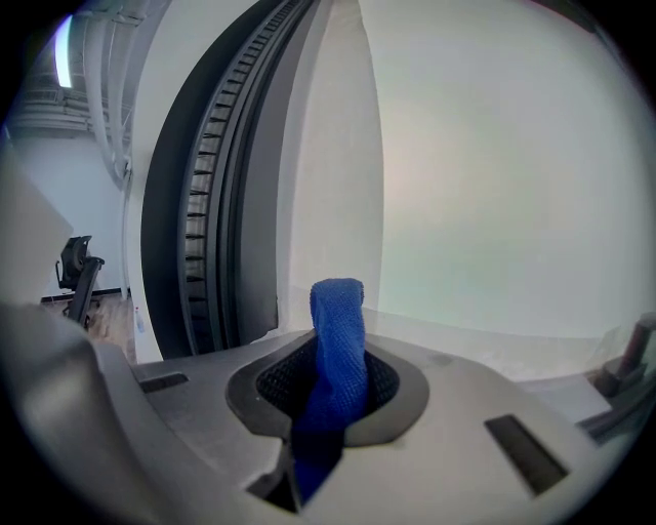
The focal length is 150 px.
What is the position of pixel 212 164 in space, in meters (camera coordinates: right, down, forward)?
(-0.082, -0.065, 0.081)

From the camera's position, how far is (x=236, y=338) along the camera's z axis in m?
0.106

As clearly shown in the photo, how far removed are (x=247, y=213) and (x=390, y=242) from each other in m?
0.103

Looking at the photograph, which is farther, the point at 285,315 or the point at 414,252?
the point at 285,315

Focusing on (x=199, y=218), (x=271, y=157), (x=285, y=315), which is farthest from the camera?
(x=285, y=315)

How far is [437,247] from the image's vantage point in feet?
0.292

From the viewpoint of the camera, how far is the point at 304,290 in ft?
0.453

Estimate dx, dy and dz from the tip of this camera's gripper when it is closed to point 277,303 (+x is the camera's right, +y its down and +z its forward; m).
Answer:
(-0.043, -0.011, 0.029)

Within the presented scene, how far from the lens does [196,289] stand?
0.282 feet

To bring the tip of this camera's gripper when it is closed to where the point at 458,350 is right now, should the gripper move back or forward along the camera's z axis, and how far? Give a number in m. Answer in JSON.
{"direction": "back", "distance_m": 0.024}

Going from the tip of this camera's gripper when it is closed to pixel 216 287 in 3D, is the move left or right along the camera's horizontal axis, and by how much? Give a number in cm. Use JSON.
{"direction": "left", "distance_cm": 7.5}

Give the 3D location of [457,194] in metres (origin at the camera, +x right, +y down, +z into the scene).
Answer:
(0.083, -0.042, 0.080)

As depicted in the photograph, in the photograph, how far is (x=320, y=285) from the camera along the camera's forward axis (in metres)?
0.094

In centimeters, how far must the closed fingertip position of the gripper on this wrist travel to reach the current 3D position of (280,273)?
6.4

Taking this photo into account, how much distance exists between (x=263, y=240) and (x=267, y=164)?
2.40 inches

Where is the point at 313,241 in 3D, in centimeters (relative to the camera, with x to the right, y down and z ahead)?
(-1.5, -1.4, 13.0)

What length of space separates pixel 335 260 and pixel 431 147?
11.2cm

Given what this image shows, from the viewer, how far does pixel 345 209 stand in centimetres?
11.6

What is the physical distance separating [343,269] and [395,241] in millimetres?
44

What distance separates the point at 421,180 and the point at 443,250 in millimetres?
49

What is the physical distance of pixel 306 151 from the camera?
0.419ft

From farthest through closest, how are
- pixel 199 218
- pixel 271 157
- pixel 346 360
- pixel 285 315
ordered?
pixel 285 315, pixel 271 157, pixel 199 218, pixel 346 360

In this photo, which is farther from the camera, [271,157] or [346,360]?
[271,157]

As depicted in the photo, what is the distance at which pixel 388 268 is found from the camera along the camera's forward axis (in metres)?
0.104

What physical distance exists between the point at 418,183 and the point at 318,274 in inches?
4.09

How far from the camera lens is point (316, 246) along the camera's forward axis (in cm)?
12.9

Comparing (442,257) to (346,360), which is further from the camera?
(442,257)
